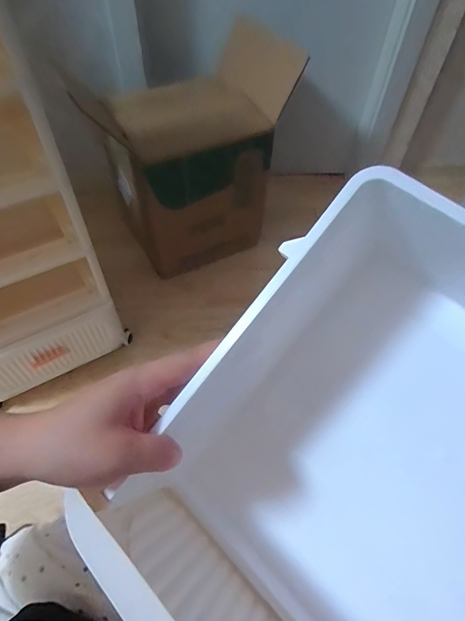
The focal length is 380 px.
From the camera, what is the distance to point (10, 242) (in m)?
0.845

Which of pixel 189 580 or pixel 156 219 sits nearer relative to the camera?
pixel 189 580

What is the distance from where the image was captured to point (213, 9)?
4.088ft

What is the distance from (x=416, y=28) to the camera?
107.4 centimetres

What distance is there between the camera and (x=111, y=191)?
1348 mm

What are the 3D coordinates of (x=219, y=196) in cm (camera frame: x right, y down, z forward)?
(-3.6, -31.9, 107.8)

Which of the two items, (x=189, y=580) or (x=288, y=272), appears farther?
(x=189, y=580)

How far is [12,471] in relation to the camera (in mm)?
224

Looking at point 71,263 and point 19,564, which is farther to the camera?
point 71,263

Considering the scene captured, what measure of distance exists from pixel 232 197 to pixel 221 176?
3.26 inches

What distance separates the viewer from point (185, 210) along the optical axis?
3.495 feet

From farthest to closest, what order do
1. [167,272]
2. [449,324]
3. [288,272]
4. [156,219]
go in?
1. [167,272]
2. [156,219]
3. [449,324]
4. [288,272]

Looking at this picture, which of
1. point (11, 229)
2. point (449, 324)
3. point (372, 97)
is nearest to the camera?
point (449, 324)

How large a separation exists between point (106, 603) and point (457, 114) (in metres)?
1.629

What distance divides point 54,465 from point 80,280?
2.126 feet

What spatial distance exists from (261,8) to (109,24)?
49.5cm

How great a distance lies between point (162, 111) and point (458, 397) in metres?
1.055

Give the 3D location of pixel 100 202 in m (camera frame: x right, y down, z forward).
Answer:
(-0.465, -0.379, 1.351)

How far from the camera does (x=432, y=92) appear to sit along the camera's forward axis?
1.242m

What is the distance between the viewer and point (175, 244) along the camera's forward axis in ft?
3.735

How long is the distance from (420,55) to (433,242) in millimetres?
1180

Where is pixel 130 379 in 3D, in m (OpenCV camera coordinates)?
(-0.062, 0.041, 0.231)

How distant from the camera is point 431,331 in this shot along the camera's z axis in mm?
303
